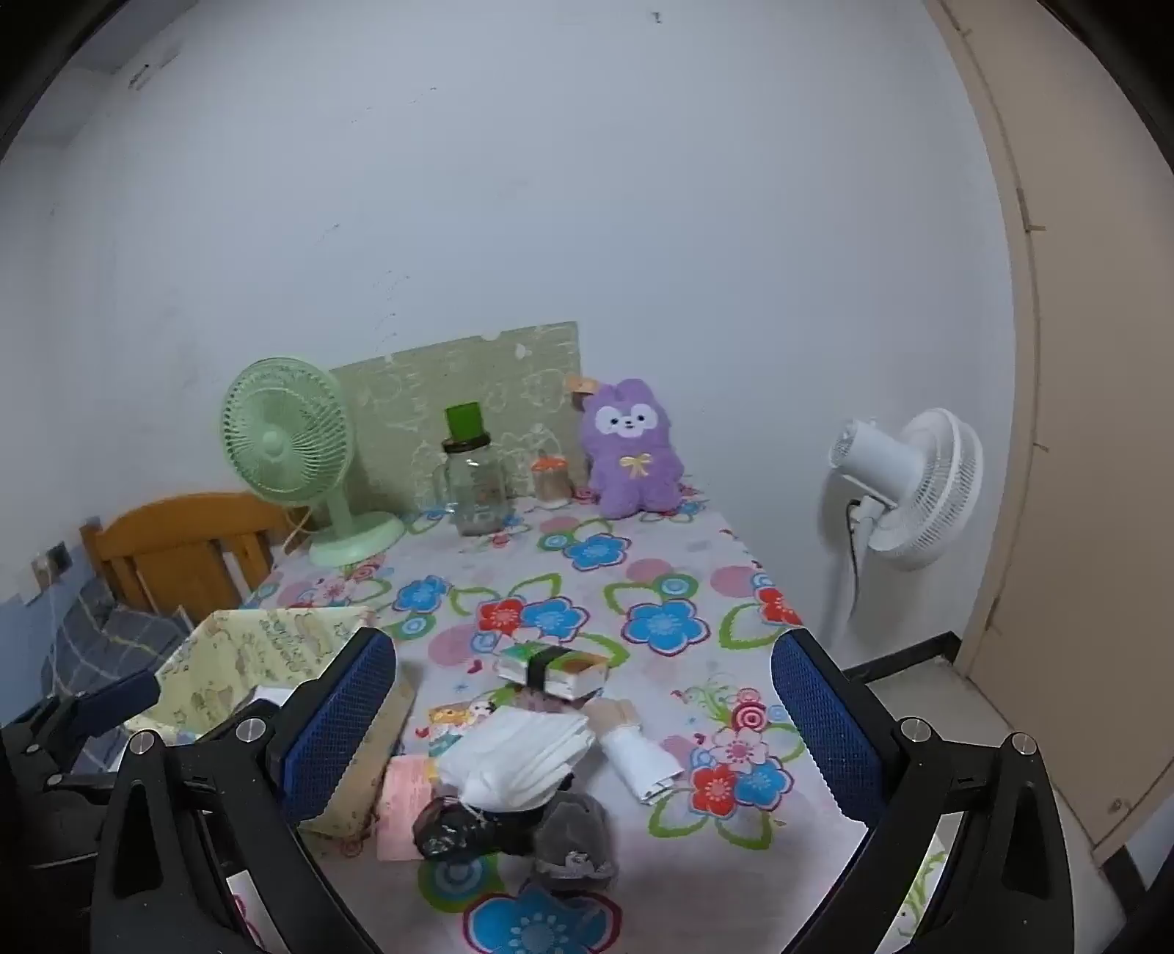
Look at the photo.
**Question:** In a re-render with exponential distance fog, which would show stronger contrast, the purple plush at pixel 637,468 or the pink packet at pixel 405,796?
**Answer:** the pink packet

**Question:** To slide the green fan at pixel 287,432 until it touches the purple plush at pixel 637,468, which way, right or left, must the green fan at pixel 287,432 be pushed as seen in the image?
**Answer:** right

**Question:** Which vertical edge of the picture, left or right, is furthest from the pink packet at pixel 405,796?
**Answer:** right

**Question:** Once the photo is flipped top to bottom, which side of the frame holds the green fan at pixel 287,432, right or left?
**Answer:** left

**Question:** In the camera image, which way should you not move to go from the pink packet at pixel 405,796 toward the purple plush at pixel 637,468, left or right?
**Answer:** left

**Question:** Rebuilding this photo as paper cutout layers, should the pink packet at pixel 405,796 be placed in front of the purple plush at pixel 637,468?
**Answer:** yes

